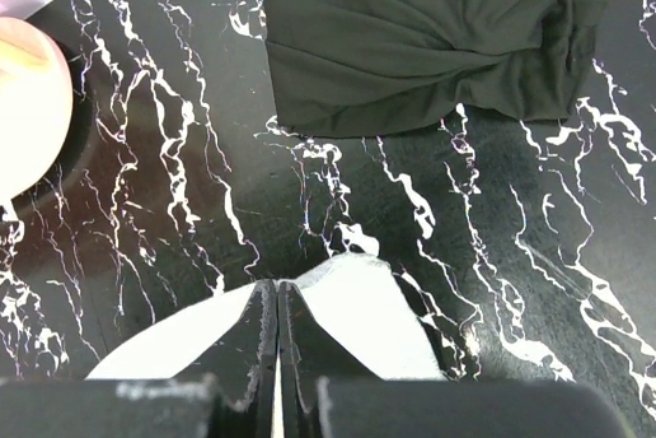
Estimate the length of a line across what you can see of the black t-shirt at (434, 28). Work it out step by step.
Real span: about 22.9 cm
Opposite edges: (267, 28), (595, 28)
Span in pixels = 595 - 267 = 328 px
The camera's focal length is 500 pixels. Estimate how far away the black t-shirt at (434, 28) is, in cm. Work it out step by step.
Depth = focal length * real span / span in pixels = 500 * 22.9 / 328 = 34.9 cm
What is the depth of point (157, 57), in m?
0.458
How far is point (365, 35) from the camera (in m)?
0.345
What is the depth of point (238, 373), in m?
0.083
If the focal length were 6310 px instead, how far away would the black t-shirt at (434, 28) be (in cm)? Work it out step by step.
Depth = focal length * real span / span in pixels = 6310 * 22.9 / 328 = 440.5 cm
